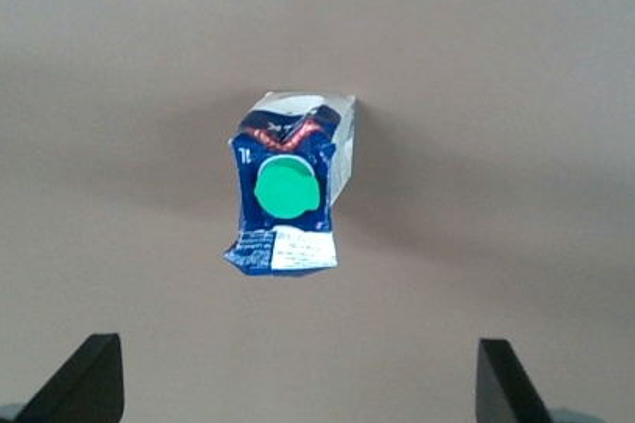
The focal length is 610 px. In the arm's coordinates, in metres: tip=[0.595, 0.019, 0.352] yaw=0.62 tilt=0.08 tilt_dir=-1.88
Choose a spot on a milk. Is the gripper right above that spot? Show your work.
Milk: pixel (287, 186)
Spot straight below the gripper: (353, 142)
Gap right in the picture: about -0.028 m
Gap up in the picture: about 0.008 m (as if seen from straight overhead; perspective puts the point's pixel below the landing spot)
Picture right, in the arm's axes = (cos(yaw), sin(yaw)) = (cos(0.62), sin(0.62)) = (0.814, 0.581)
Picture up, in the arm's axes = (-sin(yaw), cos(yaw)) = (-0.581, 0.814)
Move = gap right * picture right + gap up * picture up = -0.028 * (0.814, 0.581) + 0.008 * (-0.581, 0.814) = (-0.027, -0.010) m
Goal = tip + move = (0.595, 0.019) + (-0.027, -0.010) = (0.568, 0.009) m
Distance to move = sqrt((-0.027)^2 + (-0.010)^2) = 0.029 m
Lined up (within 0.02 m)? 0.029 >= 0.02, so no
